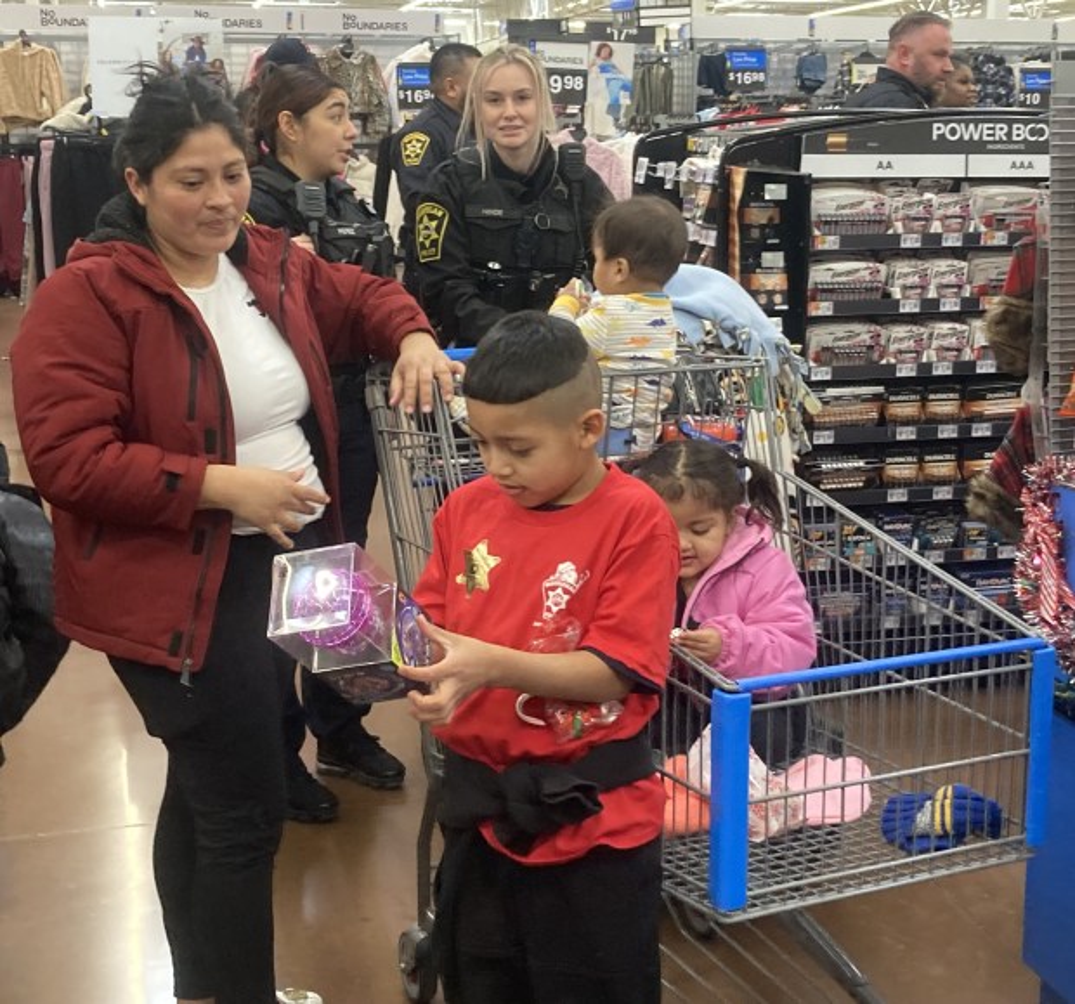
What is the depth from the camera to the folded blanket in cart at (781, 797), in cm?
216.4
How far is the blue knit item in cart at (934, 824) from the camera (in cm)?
218.9
